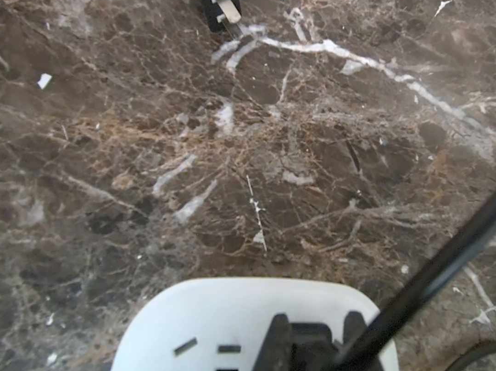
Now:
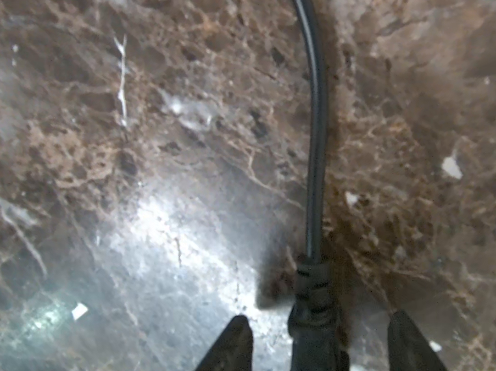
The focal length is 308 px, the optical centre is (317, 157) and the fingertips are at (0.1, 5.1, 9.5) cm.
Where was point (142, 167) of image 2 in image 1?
out of view
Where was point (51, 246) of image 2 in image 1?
[9, 44]
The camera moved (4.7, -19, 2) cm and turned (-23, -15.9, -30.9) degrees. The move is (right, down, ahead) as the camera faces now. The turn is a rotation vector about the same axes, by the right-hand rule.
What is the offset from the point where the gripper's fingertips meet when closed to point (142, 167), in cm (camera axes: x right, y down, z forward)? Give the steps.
In image 1: out of view, so can't triangulate
Depth ≈ 10.0 cm
Right of the camera = (x - centre x) × depth / focal length = (142 - 317) × 10.0 / 308 = -5.7 cm
Down from the camera = (y - centre y) × depth / focal length = (167 - 157) × 10.0 / 308 = 0.3 cm
From the fingertips = (right, down, depth) - fingertips = (-5.7, 0.3, 10.0) - (0.1, 5.1, 9.5) = (-5.8, -4.8, 0.5) cm
Between the fingers? no
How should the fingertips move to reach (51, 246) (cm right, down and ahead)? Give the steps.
In image 1: (9, 44)
Lens distortion: small
Corrected for the turn = (9, 44) rotated by (23, 15.9, 30.9) degrees = (210, -240)
Shift in y = -240 - 246 = -486 px
Pixels from centre = -240 - 157 = -397 px
Depth = (focal length × move down - pixels from centre × move ahead) / shift = (308 × (-19) - (-397) × 2) / (-486) = (-5852 - (-794)) / (-486) = -5058 / (-486) = 10.4 cm
Right of the camera ≈ -9.0 cm
Down from the camera ≈ 2.8 cm
From the fingertips = (right, down, depth) - fingertips = (-9.0, 2.8, 10.4) - (0.1, 5.1, 9.5) = (-9.1, -2.3, 0.9) cm
Between the fingers? no
